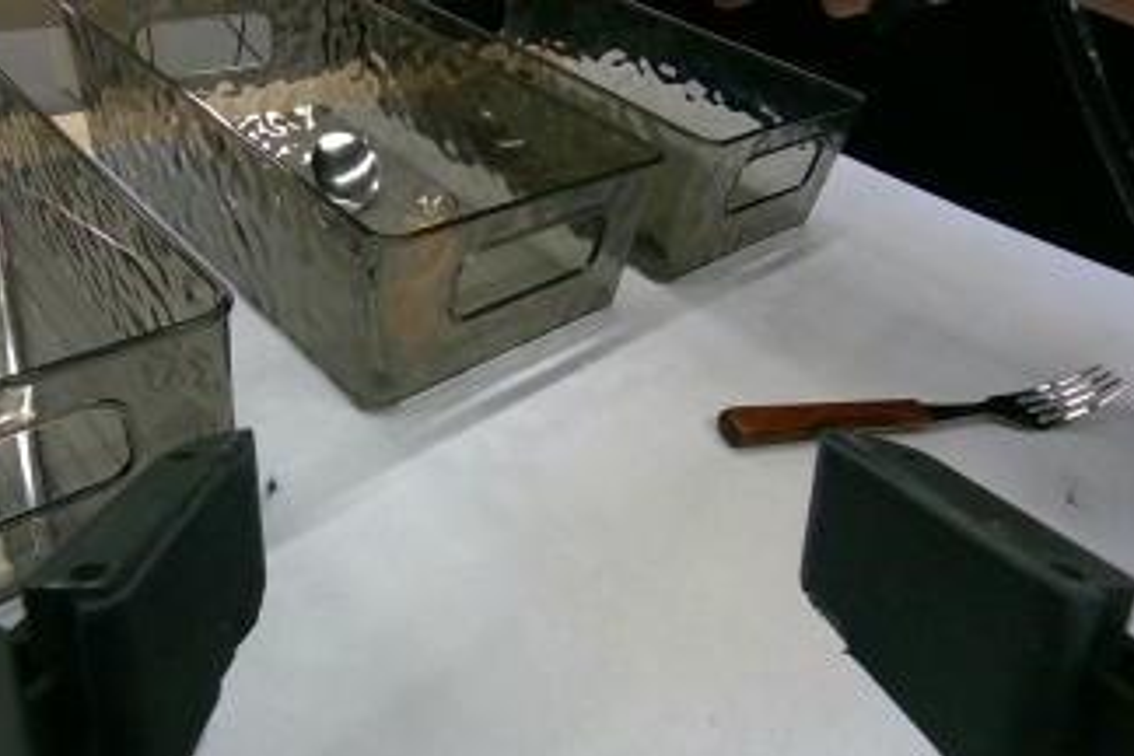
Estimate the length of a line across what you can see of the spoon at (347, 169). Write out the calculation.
Actual size ~ 3.9 cm
Opposite edges: (318, 140), (372, 194)
Size in the image = sqrt((372 - 318)**2 + (194 - 140)**2) = 76 px
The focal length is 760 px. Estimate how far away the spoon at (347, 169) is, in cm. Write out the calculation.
Depth = focal length * actual size / size in the image = 760 * 3.9 / 76 = 39.0 cm
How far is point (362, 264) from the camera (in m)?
0.250
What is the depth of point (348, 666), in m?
0.214
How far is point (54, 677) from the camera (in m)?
0.064
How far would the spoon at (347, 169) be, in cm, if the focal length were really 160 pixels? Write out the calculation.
Depth = focal length * actual size / size in the image = 160 * 3.9 / 76 = 8.2 cm
